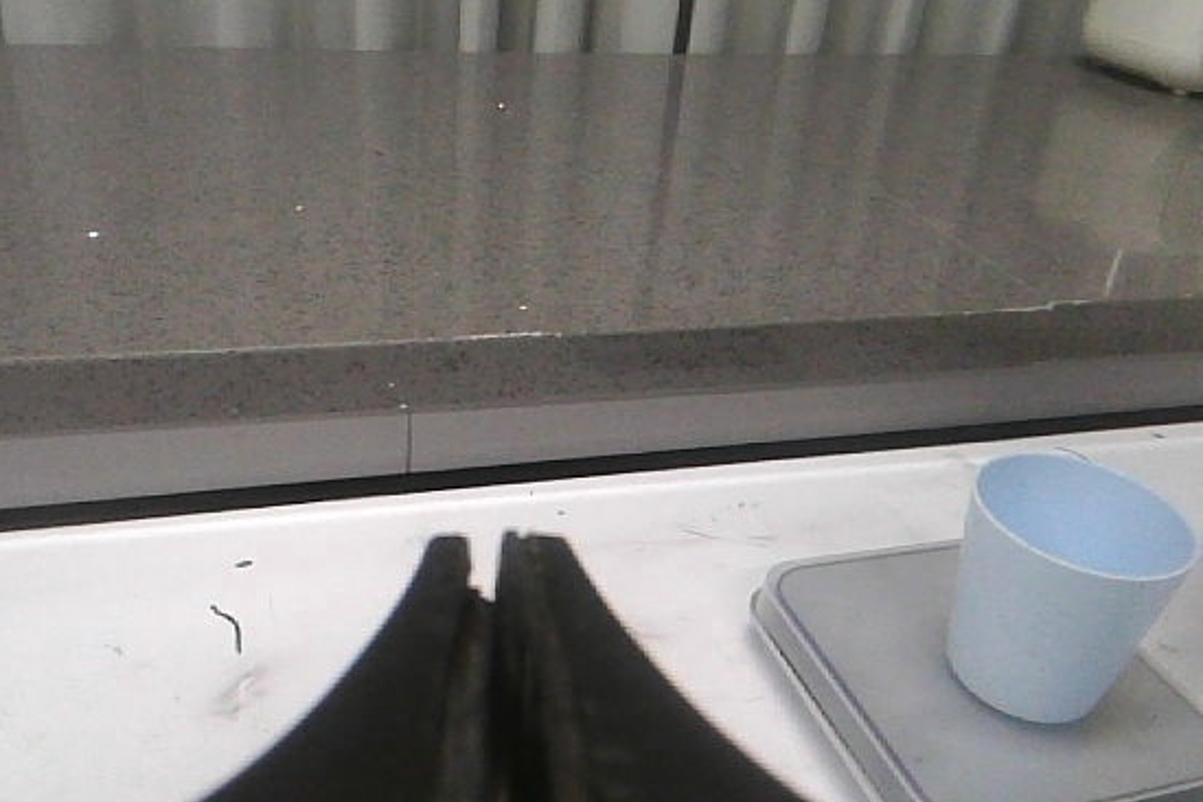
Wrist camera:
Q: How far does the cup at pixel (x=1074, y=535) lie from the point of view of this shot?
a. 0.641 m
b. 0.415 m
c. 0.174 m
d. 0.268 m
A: b. 0.415 m
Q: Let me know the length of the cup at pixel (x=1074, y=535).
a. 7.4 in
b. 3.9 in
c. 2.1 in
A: b. 3.9 in
